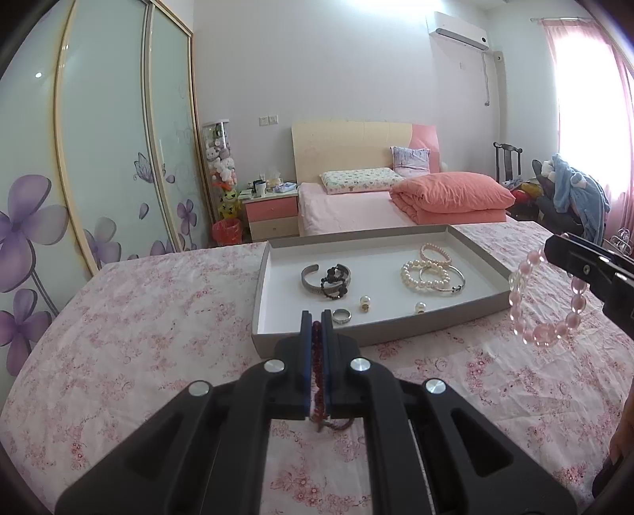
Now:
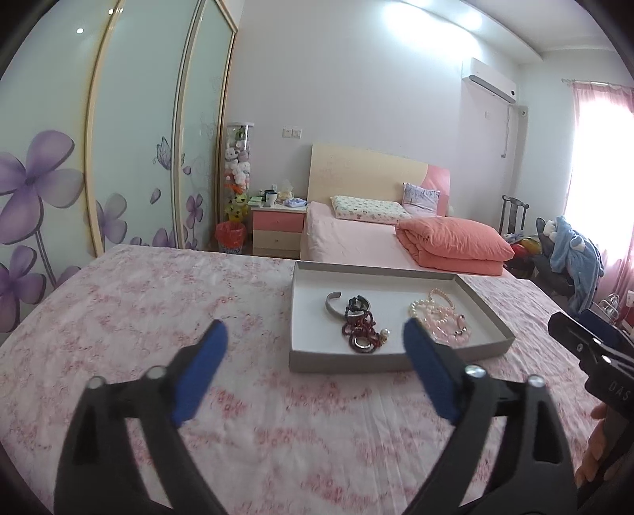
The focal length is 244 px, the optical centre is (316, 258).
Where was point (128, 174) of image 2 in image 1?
[112, 196]
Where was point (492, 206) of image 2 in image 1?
[485, 155]
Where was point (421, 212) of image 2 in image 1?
[414, 172]
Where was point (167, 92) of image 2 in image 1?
[134, 109]
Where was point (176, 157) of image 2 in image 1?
[157, 169]
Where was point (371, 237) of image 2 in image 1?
[366, 207]
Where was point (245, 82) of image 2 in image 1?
[212, 81]
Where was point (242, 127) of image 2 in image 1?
[217, 125]
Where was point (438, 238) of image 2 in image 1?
[432, 195]
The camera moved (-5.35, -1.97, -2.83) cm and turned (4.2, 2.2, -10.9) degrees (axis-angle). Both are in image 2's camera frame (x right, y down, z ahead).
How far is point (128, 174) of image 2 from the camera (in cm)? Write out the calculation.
Same point in image 1: (112, 196)
Lens distortion: too large to triangulate
Depth by eye ≈ 85.0 cm
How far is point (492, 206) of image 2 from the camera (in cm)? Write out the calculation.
Same point in image 1: (485, 155)
Lens distortion: too large to triangulate
Depth by eye ≈ 244.9 cm
